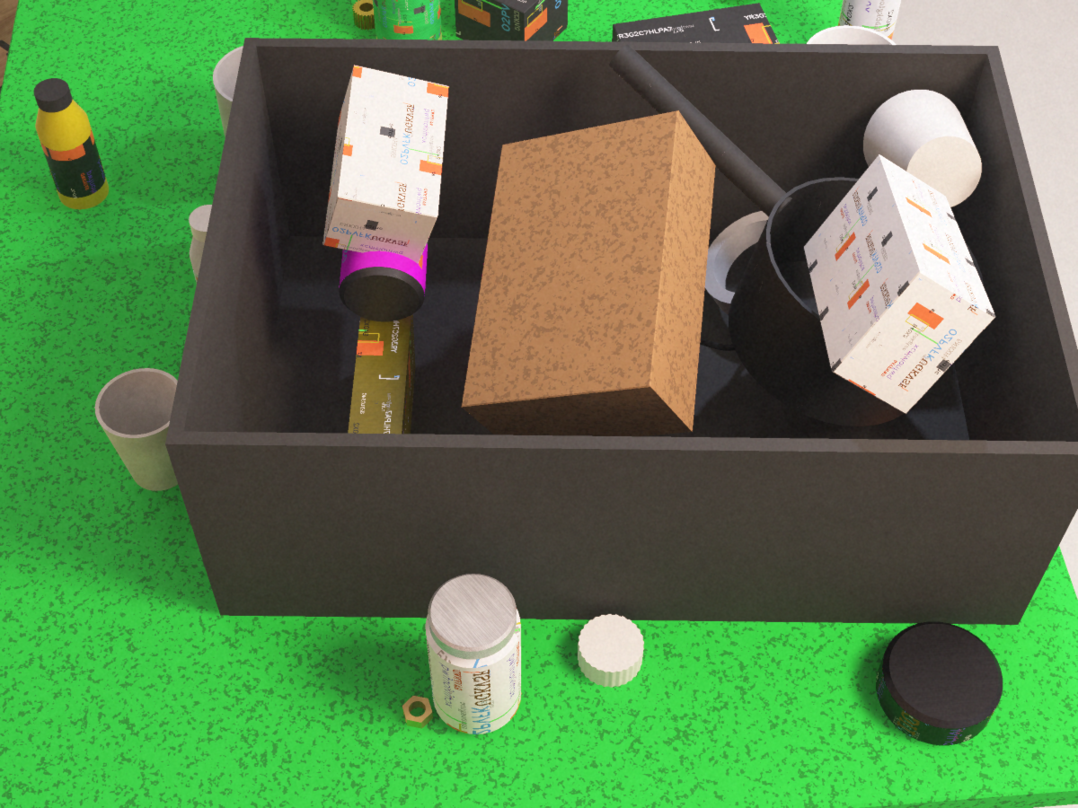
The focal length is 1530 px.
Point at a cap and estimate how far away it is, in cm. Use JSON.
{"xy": [610, 650], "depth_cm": 111.3}
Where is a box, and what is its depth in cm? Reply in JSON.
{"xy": [386, 164], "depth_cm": 113.6}
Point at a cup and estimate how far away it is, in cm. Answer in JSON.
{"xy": [140, 414], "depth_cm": 121.9}
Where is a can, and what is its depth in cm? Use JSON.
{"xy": [939, 683], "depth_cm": 108.4}
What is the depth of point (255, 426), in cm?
123.3
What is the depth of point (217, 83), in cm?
136.8
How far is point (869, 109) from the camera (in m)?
1.263
